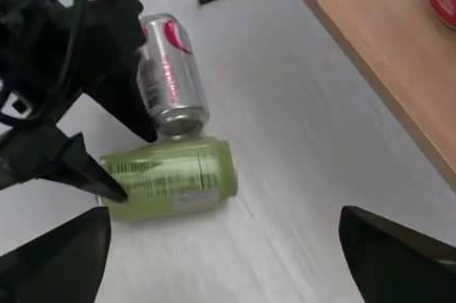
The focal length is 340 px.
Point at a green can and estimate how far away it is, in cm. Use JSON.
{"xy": [174, 176], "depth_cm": 29.0}
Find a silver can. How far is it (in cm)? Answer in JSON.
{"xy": [168, 77], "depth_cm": 31.9}
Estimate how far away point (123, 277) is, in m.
0.322
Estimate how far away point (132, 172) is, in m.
0.288
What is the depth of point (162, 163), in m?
0.291
